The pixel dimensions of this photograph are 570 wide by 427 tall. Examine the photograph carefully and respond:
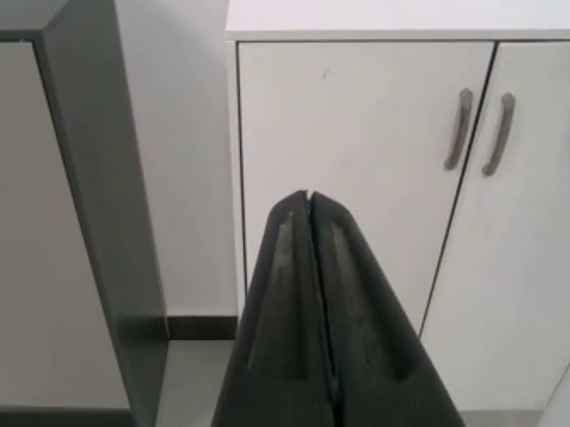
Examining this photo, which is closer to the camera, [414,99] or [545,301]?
[414,99]

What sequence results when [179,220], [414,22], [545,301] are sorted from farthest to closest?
[179,220], [545,301], [414,22]

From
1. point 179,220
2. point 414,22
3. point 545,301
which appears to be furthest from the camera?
point 179,220

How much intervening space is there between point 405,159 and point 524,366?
0.473 m

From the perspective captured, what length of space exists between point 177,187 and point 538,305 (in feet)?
2.083

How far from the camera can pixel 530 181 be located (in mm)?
705

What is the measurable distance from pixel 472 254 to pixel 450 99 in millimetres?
239

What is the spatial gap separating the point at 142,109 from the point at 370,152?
45.0 centimetres

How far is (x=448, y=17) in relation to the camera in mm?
619

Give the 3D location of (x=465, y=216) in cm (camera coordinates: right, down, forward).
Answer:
(22.8, 0.5, 73.8)

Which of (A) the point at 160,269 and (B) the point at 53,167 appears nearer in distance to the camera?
(B) the point at 53,167

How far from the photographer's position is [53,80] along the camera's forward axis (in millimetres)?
603

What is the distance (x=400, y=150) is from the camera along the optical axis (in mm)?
677

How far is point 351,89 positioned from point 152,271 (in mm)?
639

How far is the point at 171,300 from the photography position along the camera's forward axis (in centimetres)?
123.3

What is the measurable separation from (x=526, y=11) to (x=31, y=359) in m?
0.848

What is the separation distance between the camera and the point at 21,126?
0.633 metres

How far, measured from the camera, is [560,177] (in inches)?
27.62

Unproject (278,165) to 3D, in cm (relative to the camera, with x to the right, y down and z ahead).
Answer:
(-1.0, -5.6, 68.0)

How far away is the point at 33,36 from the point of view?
0.577 meters

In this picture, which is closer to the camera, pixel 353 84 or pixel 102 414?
pixel 353 84

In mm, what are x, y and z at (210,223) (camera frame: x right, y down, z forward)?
(-149, 21, 1108)

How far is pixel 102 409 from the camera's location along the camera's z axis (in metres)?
0.975
